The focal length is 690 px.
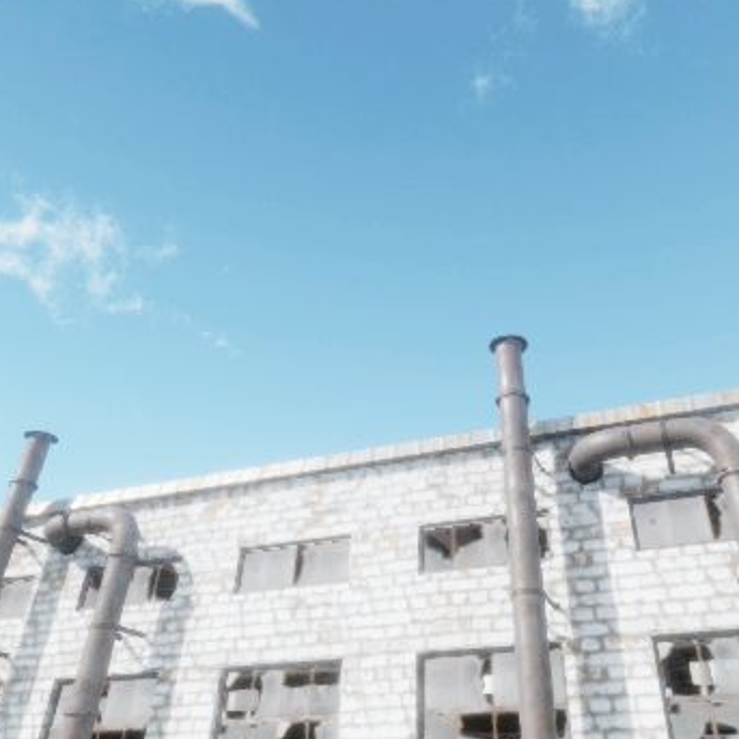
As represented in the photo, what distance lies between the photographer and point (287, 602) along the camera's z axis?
15.8 metres

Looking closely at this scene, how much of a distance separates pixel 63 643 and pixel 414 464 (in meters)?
9.52

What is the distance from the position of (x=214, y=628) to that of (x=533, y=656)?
7660mm

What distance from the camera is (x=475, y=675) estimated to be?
29112 mm

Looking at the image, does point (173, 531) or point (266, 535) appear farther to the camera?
point (173, 531)

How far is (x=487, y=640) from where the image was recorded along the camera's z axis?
1356 centimetres

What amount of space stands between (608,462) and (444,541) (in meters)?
6.78

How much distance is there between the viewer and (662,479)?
44.4ft

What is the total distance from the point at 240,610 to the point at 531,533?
709cm

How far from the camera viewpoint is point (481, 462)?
15.5 metres

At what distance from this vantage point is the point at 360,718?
1393cm

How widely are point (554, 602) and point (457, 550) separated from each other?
7.00m

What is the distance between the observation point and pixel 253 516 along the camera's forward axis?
1741cm

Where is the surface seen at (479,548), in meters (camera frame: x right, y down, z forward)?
(3.56, 5.49, 21.66)

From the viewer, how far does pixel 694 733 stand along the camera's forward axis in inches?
1038

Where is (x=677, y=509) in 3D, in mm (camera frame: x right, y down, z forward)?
(8861, 3957, 19181)

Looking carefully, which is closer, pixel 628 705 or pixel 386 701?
pixel 628 705

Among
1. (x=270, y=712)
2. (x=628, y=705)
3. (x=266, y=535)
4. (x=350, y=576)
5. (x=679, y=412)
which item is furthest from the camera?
(x=270, y=712)

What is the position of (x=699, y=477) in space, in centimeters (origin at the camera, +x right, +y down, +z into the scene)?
(658, 212, 1324)

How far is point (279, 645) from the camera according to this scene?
50.6 feet

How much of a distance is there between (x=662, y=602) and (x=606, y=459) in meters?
2.70

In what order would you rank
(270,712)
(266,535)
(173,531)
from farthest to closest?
(270,712) → (173,531) → (266,535)

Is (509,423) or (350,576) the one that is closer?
(509,423)
